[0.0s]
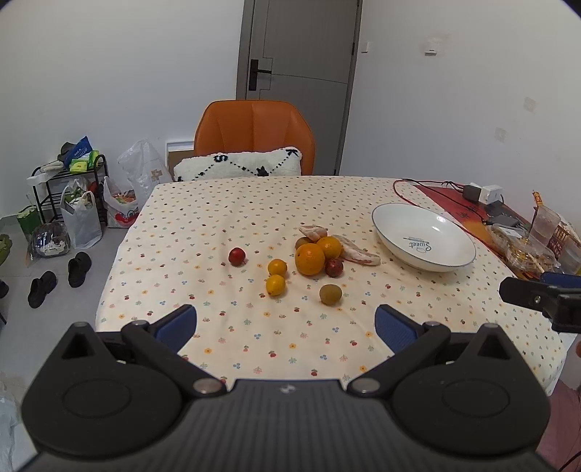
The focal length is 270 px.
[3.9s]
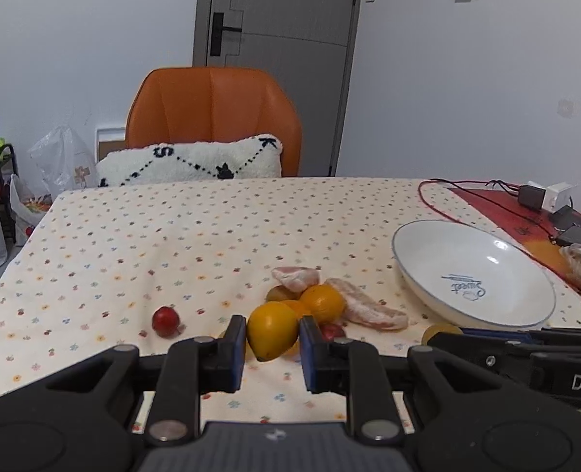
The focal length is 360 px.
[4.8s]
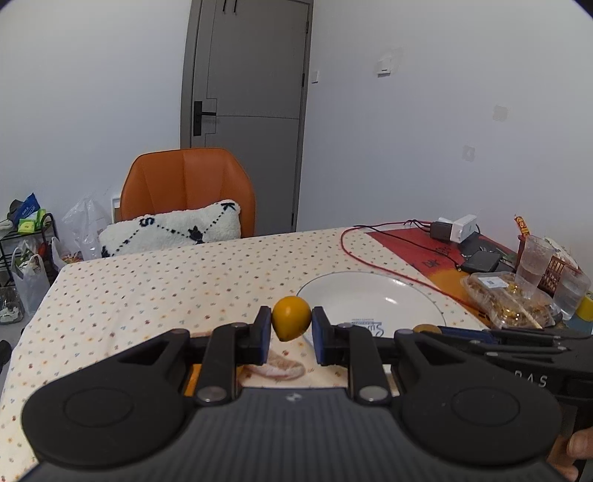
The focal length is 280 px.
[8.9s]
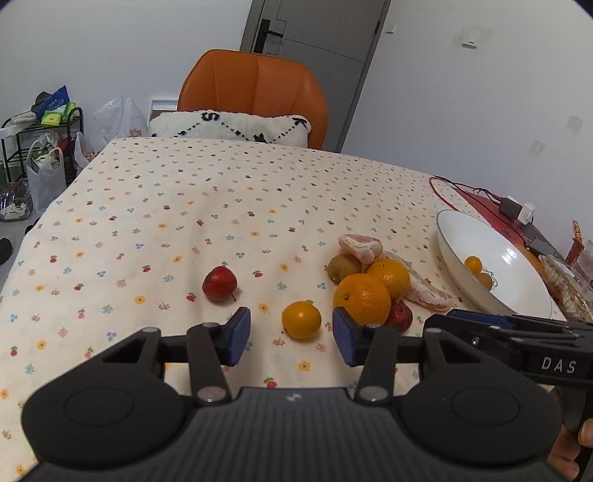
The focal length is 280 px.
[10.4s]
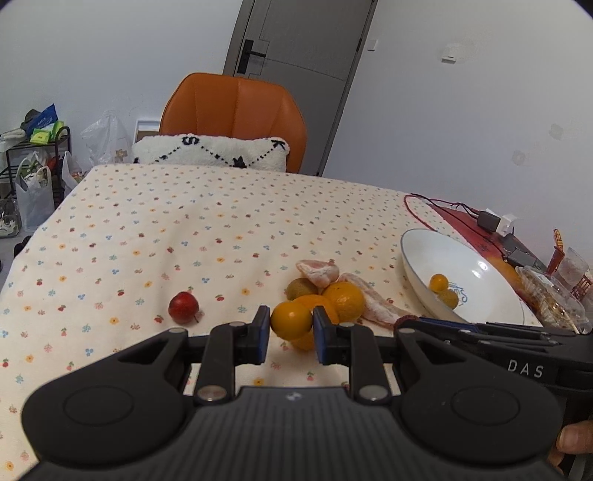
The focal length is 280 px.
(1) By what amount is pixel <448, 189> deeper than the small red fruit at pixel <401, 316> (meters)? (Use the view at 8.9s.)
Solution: about 0.367 meters
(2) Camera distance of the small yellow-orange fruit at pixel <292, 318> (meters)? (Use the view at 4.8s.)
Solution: about 0.145 meters
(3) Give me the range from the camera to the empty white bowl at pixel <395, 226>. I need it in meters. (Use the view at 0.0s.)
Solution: about 0.490 meters
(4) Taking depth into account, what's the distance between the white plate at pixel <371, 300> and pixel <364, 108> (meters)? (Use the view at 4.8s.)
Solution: about 1.232 meters
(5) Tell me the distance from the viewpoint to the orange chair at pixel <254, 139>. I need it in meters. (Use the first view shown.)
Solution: about 1.033 meters
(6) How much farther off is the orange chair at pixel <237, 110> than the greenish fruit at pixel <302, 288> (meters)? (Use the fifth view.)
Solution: about 0.589 meters
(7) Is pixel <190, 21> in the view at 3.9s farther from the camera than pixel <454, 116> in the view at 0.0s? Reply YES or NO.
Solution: YES
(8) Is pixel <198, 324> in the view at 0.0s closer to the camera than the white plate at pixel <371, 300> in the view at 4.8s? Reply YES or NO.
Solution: YES
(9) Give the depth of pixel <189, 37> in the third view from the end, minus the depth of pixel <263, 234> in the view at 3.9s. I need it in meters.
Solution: 0.858 meters
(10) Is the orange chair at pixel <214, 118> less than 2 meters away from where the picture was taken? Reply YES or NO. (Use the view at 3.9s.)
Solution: YES
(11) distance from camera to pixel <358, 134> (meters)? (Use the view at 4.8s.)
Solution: about 1.376 meters
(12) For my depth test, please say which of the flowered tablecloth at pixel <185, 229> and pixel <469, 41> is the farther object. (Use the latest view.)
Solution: pixel <469, 41>
